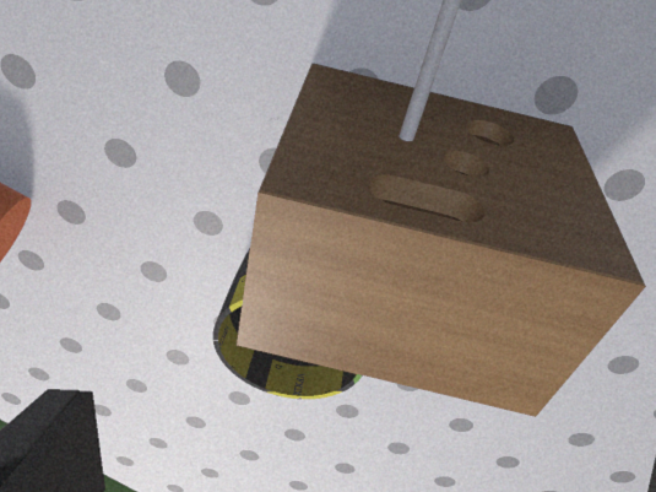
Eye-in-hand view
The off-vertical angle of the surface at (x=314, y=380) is 0 deg.
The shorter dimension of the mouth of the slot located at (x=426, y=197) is 13 mm.
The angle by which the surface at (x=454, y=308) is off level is 0 deg.
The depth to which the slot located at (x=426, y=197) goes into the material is 8 mm.
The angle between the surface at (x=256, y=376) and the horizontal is 89 deg.
